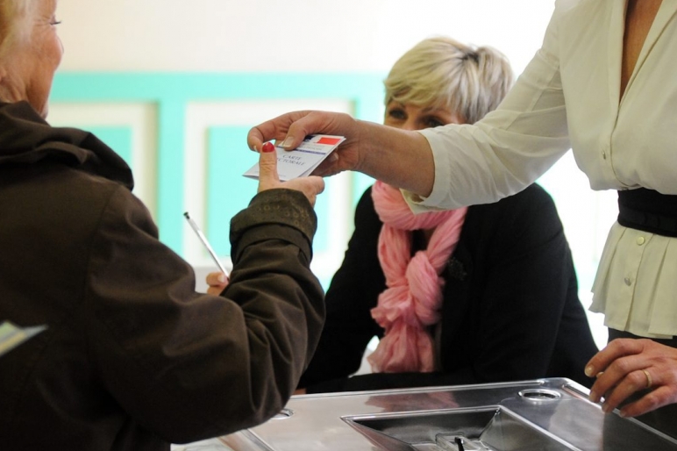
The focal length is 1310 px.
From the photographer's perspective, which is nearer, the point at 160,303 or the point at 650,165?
the point at 160,303

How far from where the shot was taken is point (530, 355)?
2.63 m

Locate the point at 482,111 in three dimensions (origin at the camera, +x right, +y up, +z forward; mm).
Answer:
(319, 251, 2876)

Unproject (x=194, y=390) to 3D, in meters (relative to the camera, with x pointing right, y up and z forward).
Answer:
(-0.16, -0.18, 1.46)

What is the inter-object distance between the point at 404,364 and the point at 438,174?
62 centimetres

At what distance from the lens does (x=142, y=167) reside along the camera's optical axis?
16.5ft

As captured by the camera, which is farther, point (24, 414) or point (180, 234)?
point (180, 234)

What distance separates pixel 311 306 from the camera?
5.42ft

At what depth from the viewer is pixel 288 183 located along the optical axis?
70.2 inches

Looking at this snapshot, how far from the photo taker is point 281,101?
511cm

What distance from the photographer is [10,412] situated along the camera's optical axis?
4.73ft

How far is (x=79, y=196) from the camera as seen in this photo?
56.4 inches

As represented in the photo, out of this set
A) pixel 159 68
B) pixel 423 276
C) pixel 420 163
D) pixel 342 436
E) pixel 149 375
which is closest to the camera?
pixel 149 375

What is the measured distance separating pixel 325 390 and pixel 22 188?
1.56m

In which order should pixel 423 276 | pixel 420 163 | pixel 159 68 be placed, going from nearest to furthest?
pixel 420 163 < pixel 423 276 < pixel 159 68

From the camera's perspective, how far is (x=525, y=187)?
255 cm

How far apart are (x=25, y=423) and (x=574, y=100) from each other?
1.09 m

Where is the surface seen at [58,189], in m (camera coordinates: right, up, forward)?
(-0.30, 0.04, 1.44)

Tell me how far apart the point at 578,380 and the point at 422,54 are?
78 cm

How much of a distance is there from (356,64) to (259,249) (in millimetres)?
3580

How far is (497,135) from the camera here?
92.8 inches

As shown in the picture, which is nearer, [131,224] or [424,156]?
[131,224]

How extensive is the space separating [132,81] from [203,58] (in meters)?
0.29
